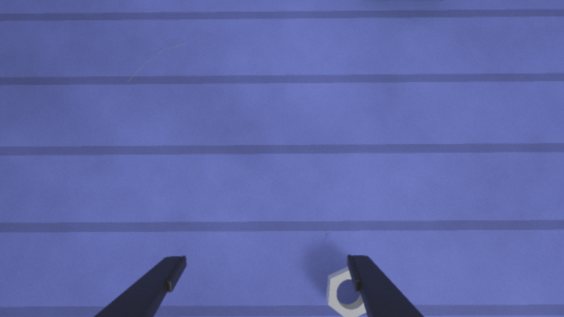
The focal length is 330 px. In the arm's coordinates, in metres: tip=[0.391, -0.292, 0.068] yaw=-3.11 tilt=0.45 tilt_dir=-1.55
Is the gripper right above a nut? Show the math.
Nut: at (331, 299)
Spot straight below the gripper: (272, 252)
Offset right in the picture ≈ 0.027 m
Offset up in the picture ≈ -0.020 m
Picture right, in the arm's axes = (cos(yaw), sin(yaw)) = (cos(-3.11), sin(-3.11)) = (-1.000, -0.032)
Picture up, in the arm's axes = (-sin(yaw), cos(yaw)) = (0.032, -1.000)
Move = offset right × picture right + offset up × picture up = 0.027 × (-1.000, -0.032) + (-0.020) × (0.032, -1.000) = (-0.028, 0.019) m
New position = tip + move = (0.391, -0.292) + (-0.028, 0.019) = (0.363, -0.273) m
Length of the move = √((-0.028)² + 0.019²) = 0.034 m
Lined up (within 0.02 m)? 0.034 ≥ 0.02, so no
